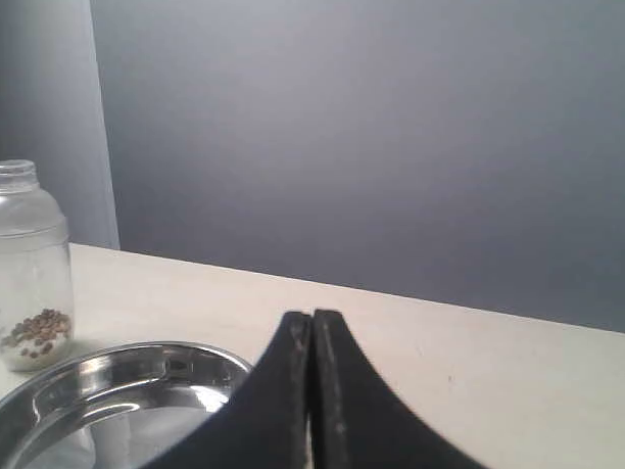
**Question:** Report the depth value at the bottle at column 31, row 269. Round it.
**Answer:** About 43cm.

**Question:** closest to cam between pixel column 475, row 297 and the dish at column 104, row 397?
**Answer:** It looks like the dish at column 104, row 397 is nearer.

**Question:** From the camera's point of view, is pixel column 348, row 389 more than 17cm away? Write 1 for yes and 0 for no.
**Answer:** 0

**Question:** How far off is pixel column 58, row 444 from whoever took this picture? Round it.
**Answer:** Roughly 36cm from the viewpoint.

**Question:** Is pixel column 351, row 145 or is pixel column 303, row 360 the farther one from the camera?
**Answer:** The more distant is pixel column 351, row 145.

